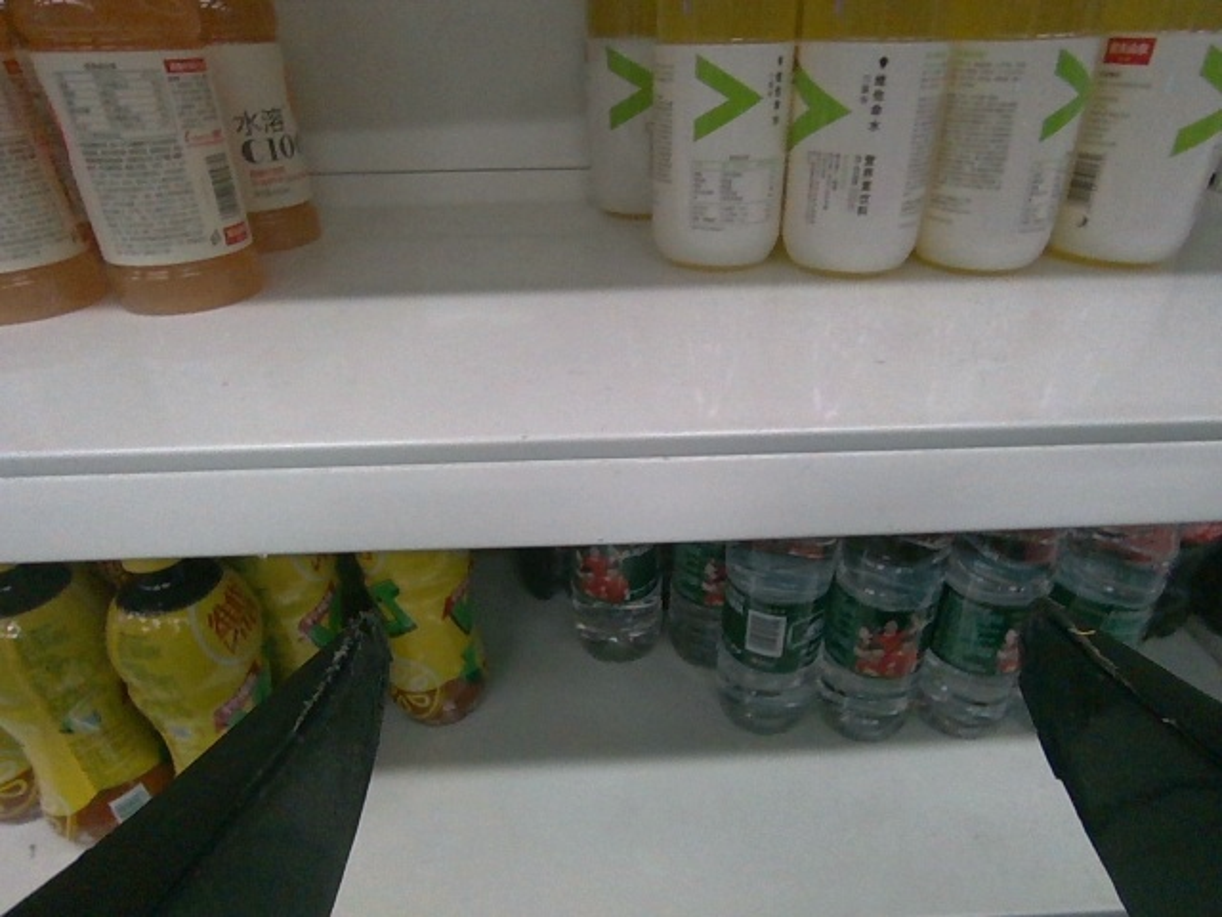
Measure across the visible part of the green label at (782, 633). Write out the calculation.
Real size: about 5.8 cm
Opposite edges: (722, 621), (818, 641)
Apparent size = sqrt((818 - 722)^2 + (641 - 621)^2) = 98 px
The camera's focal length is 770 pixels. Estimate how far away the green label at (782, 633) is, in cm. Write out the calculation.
Distance from the camera = focal length * real size / apparent size = 770 * 5.8 / 98 = 45.6 cm
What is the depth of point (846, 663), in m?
0.47
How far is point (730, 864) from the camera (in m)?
0.43
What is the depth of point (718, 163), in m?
0.34
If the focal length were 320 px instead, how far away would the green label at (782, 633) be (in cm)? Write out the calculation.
Distance from the camera = focal length * real size / apparent size = 320 * 5.8 / 98 = 18.9 cm
